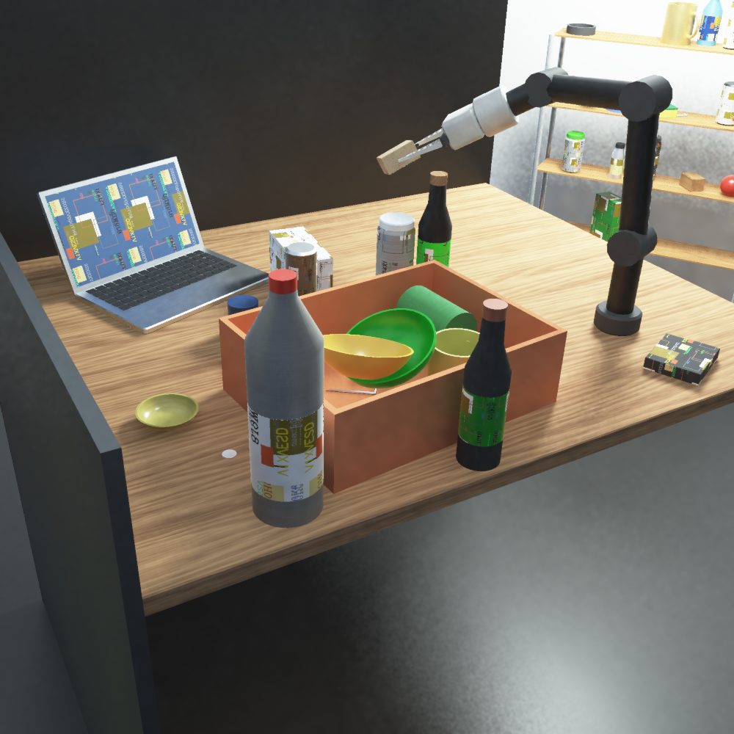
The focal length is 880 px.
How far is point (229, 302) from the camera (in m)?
1.438
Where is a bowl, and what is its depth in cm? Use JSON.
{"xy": [362, 362], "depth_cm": 112.7}
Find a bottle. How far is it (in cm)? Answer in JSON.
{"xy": [435, 224], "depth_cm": 152.3}
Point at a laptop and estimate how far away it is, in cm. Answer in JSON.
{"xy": [140, 247], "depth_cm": 165.2}
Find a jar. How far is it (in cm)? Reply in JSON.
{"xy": [395, 242], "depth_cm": 153.6}
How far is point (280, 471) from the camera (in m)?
1.007
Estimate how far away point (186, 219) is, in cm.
172.6
